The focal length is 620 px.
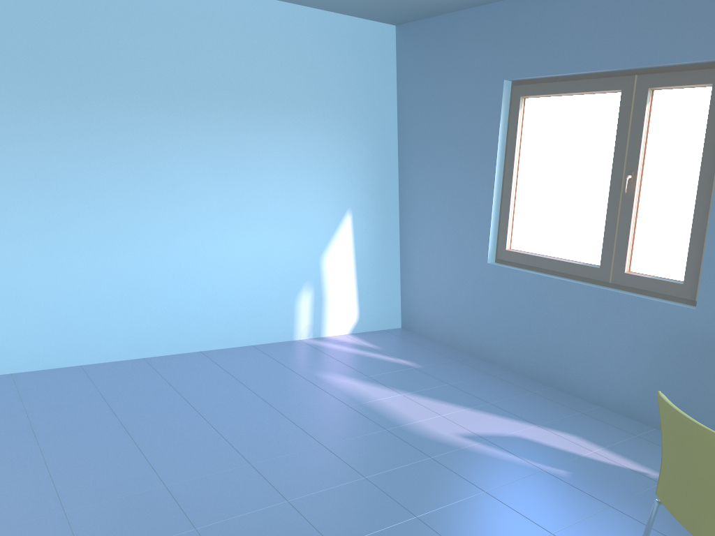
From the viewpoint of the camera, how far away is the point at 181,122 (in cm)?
413

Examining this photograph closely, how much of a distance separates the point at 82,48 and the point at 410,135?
248 cm

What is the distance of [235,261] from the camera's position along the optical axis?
4.39 m

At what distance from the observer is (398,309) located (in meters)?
5.25

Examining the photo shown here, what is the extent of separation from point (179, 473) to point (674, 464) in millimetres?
1944

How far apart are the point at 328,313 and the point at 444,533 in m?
2.65

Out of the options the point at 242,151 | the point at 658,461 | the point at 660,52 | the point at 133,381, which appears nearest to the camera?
the point at 658,461

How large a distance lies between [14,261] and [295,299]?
1.89 metres

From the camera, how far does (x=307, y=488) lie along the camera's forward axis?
2.64 metres

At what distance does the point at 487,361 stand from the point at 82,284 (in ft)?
9.16

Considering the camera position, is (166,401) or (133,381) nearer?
(166,401)

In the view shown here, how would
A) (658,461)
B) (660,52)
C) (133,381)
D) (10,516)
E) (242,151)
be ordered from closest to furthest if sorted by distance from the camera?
1. (10,516)
2. (658,461)
3. (660,52)
4. (133,381)
5. (242,151)

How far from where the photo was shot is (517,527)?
243 centimetres

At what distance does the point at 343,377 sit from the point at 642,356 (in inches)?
70.2

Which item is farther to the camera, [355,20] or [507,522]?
[355,20]

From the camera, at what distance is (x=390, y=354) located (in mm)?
4523

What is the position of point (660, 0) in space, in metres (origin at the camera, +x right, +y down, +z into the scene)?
(1.62, -1.43, 3.30)

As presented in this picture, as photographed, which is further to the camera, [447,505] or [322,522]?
[447,505]

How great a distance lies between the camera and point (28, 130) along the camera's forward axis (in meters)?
3.62

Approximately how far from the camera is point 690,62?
3209 millimetres

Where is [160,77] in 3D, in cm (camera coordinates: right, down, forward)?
(-128, -125, 405)

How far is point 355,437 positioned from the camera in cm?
314

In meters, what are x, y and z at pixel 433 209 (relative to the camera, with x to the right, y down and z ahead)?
(0.60, -0.46, 4.87)
